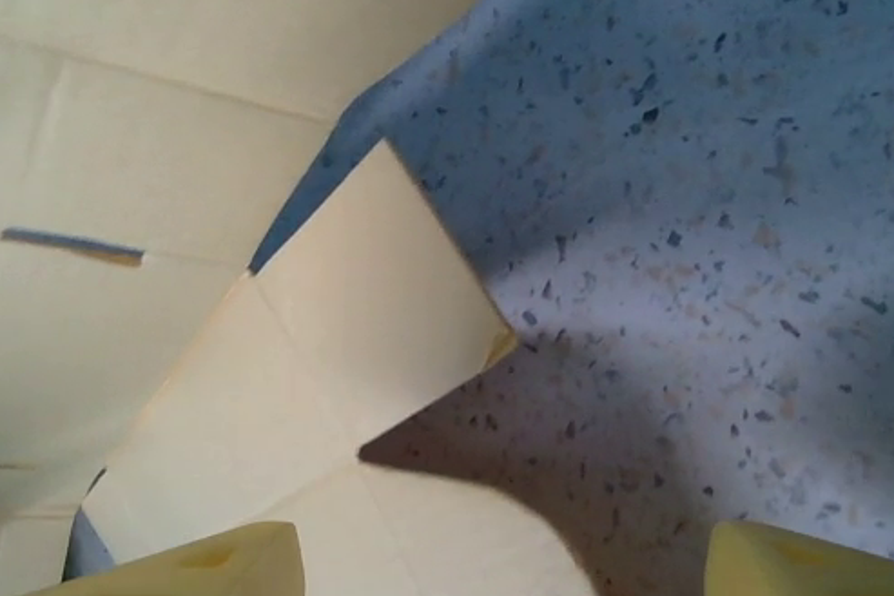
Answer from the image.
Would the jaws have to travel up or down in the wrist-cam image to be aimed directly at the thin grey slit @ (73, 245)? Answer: Up.
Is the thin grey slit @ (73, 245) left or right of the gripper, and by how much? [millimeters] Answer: Left: 71 mm.
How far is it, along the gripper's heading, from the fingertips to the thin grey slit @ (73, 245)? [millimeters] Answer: 39 mm.
